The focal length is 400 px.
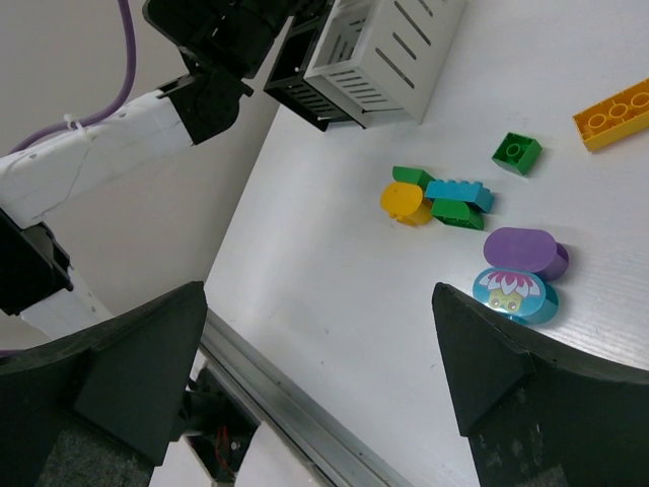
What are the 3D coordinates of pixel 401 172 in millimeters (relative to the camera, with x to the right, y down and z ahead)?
(81, -81, 475)

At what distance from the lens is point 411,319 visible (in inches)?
17.15

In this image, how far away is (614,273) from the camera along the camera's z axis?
313mm

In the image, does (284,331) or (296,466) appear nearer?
(296,466)

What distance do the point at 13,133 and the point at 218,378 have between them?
0.518 metres

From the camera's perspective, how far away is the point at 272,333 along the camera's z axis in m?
0.607

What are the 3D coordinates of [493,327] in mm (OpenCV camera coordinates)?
(39, 21, 97)

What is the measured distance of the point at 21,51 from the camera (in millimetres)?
627

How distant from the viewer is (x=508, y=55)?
1.505ft

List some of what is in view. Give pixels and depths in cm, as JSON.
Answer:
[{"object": "orange brick", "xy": [617, 112], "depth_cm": 33.6}]

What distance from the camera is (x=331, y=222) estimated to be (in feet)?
1.935

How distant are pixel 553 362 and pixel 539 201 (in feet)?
1.125

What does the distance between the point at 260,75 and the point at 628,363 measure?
83.7 centimetres

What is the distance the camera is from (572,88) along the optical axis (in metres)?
0.389

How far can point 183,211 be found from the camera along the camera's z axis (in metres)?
0.824

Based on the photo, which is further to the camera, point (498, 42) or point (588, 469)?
point (498, 42)

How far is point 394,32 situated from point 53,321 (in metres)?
0.498

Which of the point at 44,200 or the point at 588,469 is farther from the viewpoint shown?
the point at 44,200
